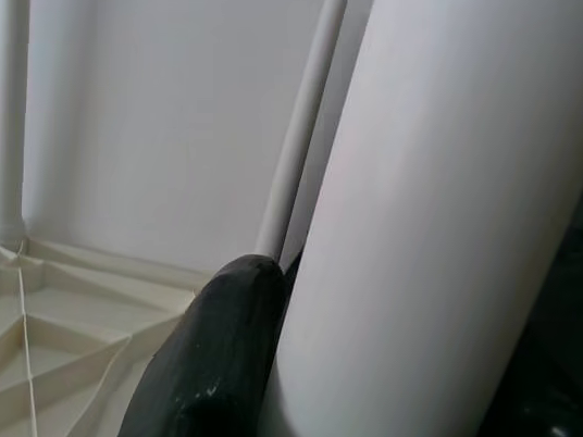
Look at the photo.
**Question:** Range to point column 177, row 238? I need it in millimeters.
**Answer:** 529 mm

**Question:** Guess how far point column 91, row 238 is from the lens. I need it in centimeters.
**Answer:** 52.8 cm

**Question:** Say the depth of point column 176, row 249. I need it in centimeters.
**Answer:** 53.1 cm

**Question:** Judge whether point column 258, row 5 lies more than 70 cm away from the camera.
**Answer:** no

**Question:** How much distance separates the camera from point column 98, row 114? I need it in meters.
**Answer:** 0.491 m

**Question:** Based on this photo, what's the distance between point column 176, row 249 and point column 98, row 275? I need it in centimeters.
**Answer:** 9.7 cm

